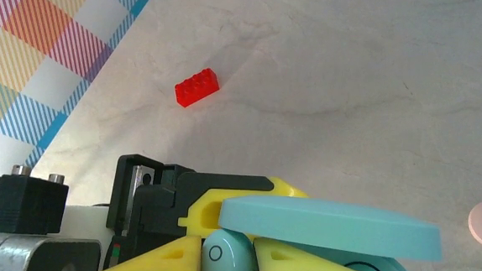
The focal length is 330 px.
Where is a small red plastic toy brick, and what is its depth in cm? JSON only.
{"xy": [201, 85], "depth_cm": 47.8}
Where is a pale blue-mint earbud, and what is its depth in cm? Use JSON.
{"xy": [227, 255], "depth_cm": 8.5}
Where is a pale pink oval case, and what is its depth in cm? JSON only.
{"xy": [481, 221], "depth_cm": 26.5}
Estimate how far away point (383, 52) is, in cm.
38.5
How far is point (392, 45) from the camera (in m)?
0.382
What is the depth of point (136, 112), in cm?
55.5
